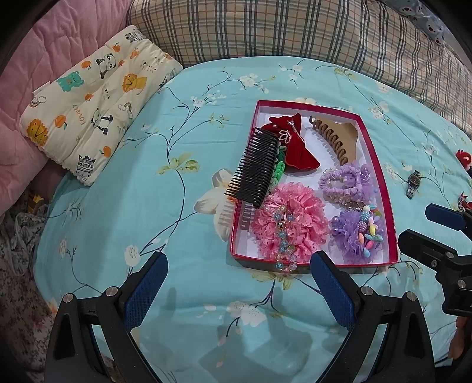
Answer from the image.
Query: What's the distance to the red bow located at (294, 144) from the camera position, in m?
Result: 0.267 m
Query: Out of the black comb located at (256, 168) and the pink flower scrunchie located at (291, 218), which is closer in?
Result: the pink flower scrunchie
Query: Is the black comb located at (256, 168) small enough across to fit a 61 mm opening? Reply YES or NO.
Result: YES
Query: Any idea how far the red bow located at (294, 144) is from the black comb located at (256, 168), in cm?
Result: 8.4 cm
